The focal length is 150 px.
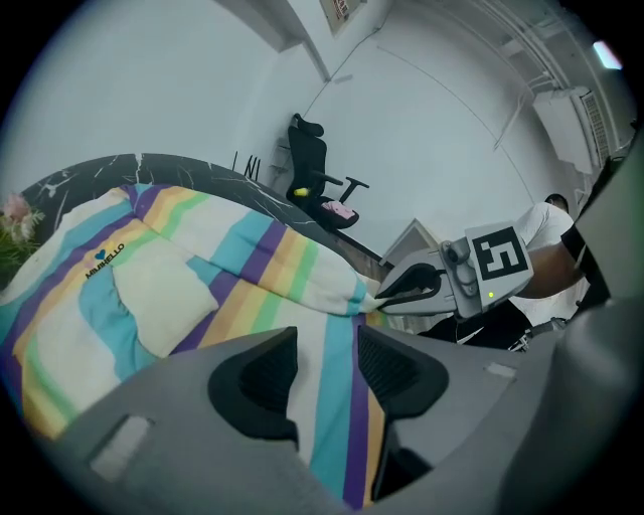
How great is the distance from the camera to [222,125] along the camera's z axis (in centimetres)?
64.7

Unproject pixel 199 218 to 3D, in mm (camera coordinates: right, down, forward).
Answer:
(-147, -40, 148)

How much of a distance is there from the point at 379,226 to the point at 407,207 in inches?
15.24

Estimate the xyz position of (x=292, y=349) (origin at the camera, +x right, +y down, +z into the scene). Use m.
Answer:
(-0.020, 0.060, 0.084)

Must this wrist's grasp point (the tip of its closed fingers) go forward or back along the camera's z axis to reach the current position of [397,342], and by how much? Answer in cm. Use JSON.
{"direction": "back", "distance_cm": 4.6}

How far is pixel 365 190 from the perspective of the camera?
1.58 m

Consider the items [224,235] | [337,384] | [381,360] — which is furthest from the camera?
[224,235]

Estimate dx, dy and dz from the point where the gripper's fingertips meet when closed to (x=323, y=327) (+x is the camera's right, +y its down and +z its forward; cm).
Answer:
(-1.0, 3.2, 5.3)

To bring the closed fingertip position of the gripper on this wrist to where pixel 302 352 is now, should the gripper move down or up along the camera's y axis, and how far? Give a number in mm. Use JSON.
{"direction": "down", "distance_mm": 44}

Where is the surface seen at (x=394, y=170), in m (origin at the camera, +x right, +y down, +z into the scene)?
(0.733, -0.863, 1.407)

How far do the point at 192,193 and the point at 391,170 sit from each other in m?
1.72

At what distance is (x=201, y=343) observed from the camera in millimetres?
93

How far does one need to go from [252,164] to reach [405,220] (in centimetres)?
165.4

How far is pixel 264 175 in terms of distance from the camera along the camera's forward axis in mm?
1300

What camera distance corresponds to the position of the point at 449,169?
4.123 feet

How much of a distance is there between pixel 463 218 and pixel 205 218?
90.90 inches

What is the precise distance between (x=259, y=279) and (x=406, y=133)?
1.83 metres

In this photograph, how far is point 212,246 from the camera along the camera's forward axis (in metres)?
0.15

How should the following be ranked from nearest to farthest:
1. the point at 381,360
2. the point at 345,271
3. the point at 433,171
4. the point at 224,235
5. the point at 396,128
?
the point at 381,360 → the point at 224,235 → the point at 345,271 → the point at 396,128 → the point at 433,171

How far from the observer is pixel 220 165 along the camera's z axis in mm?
843

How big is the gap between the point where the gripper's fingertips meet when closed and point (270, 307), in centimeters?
7.6

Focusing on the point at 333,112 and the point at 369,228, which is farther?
the point at 369,228

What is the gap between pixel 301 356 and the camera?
0.420 ft

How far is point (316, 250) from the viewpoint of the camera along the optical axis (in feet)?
0.66

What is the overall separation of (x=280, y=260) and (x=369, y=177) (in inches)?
64.49

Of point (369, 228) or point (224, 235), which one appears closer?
point (224, 235)

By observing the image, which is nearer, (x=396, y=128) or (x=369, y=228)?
(x=396, y=128)
